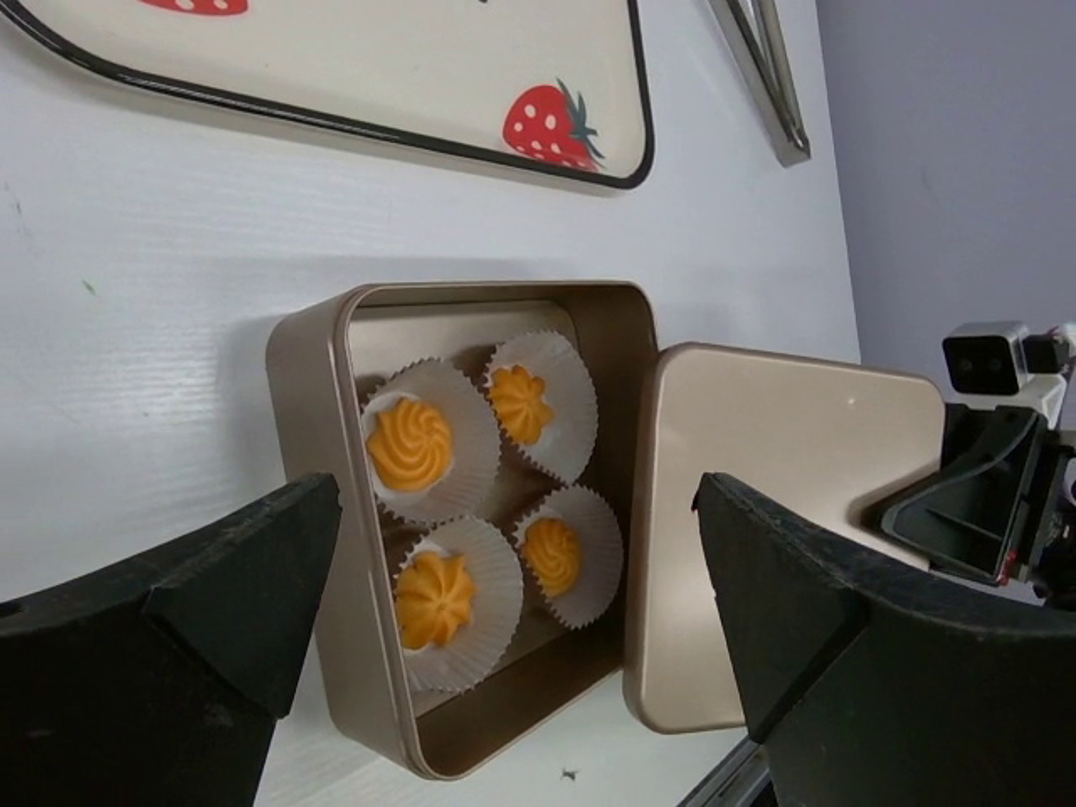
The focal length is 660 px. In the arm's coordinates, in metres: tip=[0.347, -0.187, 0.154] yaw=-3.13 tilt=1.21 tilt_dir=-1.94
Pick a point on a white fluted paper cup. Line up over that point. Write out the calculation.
White fluted paper cup: at (449, 668)
Spot straight below the gripper: (263, 501)
Offset right in the picture ≈ 0.078 m
Offset up in the picture ≈ -0.071 m
Picture right, in the arm's axes = (cos(yaw), sin(yaw)) = (cos(-3.13), sin(-3.13)) = (-1.000, -0.012)
Picture up, in the arm's axes = (-sin(yaw), cos(yaw)) = (0.012, -1.000)
Move = offset right × picture right + offset up × picture up = 0.078 × (-1.000, -0.012) + (-0.071) × (0.012, -1.000) = (-0.079, 0.070) m
Goal = tip + move = (0.347, -0.187) + (-0.079, 0.070) = (0.268, -0.117) m
Length of the move = √((-0.079)² + 0.070²) = 0.106 m
Lined up to begin with (within 0.02 m)? 0.106 ≥ 0.02, so no
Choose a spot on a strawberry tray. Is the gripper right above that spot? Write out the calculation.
Strawberry tray: at (532, 84)
Spot straight below the gripper: (263, 501)
Offset right in the picture ≈ 0.132 m
Offset up in the picture ≈ 0.235 m
Picture right, in the arm's axes = (cos(yaw), sin(yaw)) = (cos(-3.13), sin(-3.13)) = (-1.000, -0.012)
Picture up, in the arm's axes = (-sin(yaw), cos(yaw)) = (0.012, -1.000)
Move = offset right × picture right + offset up × picture up = 0.132 × (-1.000, -0.012) + 0.235 × (0.012, -1.000) = (-0.129, -0.237) m
Goal = tip + move = (0.347, -0.187) + (-0.129, -0.237) = (0.218, -0.424) m
Length of the move = √((-0.129)² + (-0.237)²) = 0.270 m
Lined up (within 0.02 m)? 0.270 ≥ 0.02, so no
